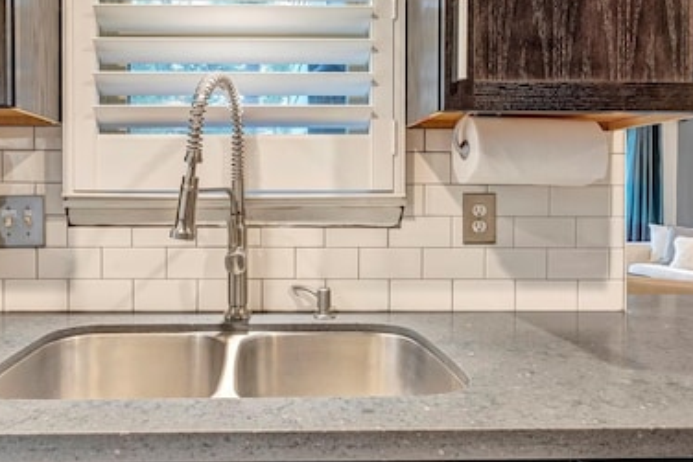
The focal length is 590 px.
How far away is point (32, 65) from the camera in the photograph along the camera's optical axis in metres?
1.00

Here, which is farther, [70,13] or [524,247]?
[524,247]

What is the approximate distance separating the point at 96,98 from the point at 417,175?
707mm

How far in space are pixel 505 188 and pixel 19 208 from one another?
3.47 ft

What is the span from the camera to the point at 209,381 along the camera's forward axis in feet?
3.83

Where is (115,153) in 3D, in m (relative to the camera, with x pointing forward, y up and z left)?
(1.18, 0.16, 0.48)

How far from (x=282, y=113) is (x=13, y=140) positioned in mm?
578

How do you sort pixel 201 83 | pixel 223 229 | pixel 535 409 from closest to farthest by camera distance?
pixel 535 409 → pixel 201 83 → pixel 223 229

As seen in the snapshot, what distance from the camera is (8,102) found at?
0.90 meters

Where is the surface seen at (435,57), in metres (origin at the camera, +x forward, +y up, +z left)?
(1.07, 0.31, -0.15)

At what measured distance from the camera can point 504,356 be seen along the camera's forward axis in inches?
40.3

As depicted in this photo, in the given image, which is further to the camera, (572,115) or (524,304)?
(524,304)

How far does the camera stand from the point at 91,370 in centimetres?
114

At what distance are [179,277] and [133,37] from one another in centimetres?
51

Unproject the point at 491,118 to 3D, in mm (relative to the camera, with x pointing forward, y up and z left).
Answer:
(1190, 221, -275)

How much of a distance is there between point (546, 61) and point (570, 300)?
1.99ft

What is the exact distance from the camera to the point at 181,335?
117 centimetres

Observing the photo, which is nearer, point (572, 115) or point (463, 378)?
point (463, 378)

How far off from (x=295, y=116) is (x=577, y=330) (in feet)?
2.27

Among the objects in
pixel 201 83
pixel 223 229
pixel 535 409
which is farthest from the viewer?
pixel 223 229

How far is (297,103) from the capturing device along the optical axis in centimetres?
125

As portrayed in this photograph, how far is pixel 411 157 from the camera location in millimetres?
1331

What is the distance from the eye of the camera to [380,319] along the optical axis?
4.15ft
